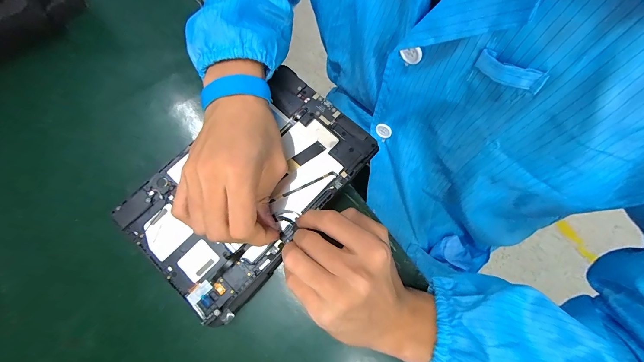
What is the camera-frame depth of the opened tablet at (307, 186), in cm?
28.0
